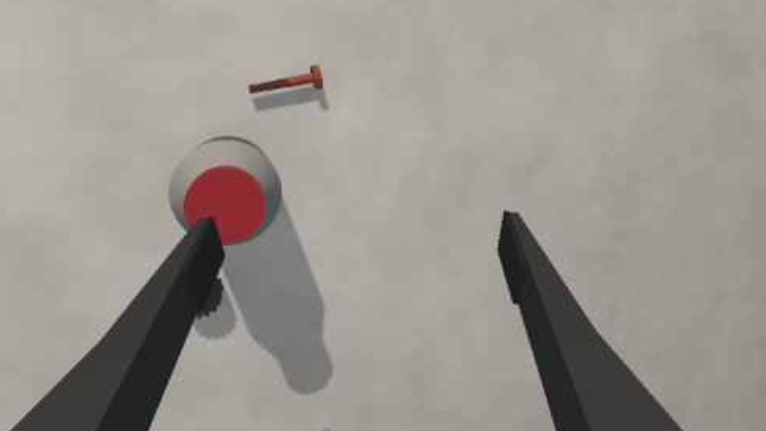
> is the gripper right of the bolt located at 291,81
yep
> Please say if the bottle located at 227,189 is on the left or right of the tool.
left
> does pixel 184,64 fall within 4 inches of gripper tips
nope
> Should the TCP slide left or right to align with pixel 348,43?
left
